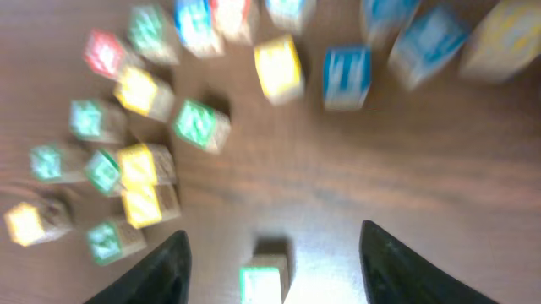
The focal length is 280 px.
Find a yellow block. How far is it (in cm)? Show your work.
Pixel: (275, 53)
Edge pixels: (258, 72), (299, 60)
Apparent span = sqrt((299 - 258)**2 + (72 - 60)**2) = 43 px
True span ~ 3.2 cm
Depth = focal length * true span / apparent span = 280 * 3.2 / 43 = 20.8 cm
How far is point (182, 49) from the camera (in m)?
0.270
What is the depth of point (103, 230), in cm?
23.9
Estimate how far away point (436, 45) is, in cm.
18.1
